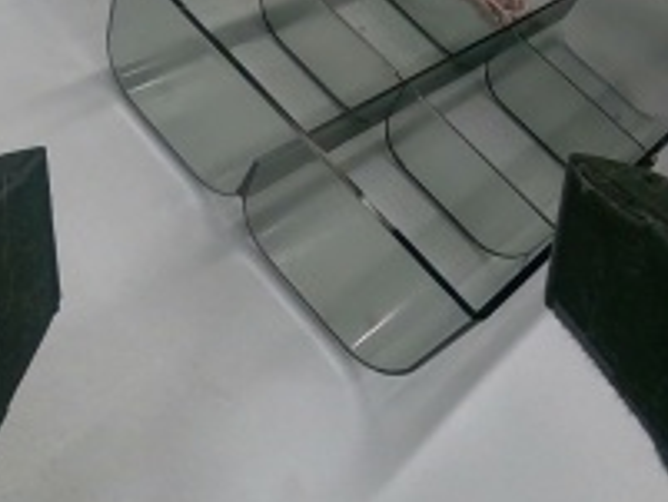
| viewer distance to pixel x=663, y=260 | 85 mm. |
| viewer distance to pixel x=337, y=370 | 184 mm. |
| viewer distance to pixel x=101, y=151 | 189 mm. |
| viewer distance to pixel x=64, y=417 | 151 mm. |
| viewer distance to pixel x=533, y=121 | 266 mm. |
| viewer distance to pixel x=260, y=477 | 162 mm. |
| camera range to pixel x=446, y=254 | 216 mm. |
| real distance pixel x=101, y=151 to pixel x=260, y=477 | 94 mm. |
